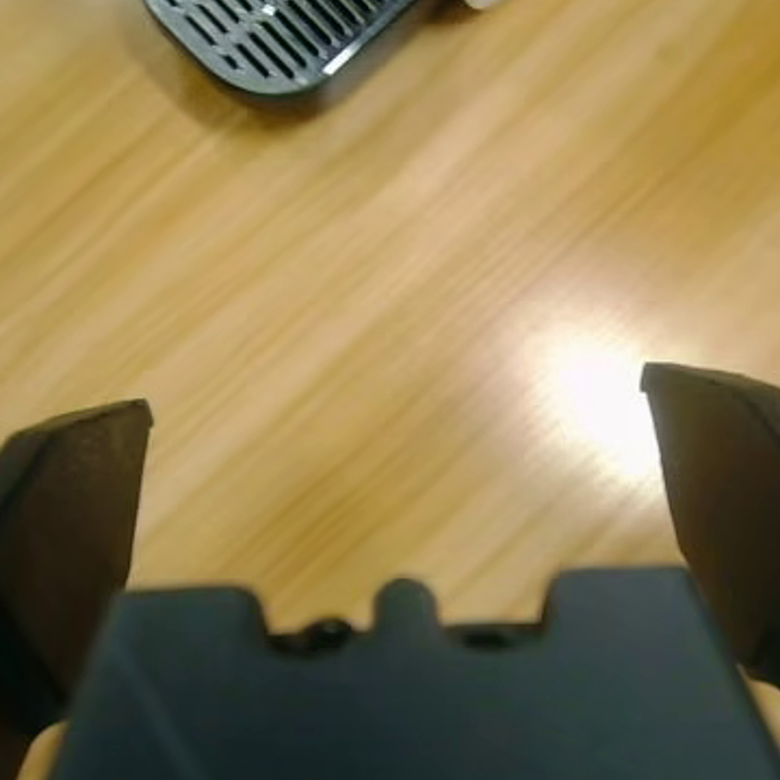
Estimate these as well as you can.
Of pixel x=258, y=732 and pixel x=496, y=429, pixel x=258, y=732 is higher.
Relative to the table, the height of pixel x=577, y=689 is 0.195 m.
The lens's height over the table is 0.243 m.
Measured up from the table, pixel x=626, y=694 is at 0.196 m.
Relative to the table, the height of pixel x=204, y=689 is 0.192 m.
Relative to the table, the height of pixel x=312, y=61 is 0.022 m.
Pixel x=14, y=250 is 0.000 m above the table.
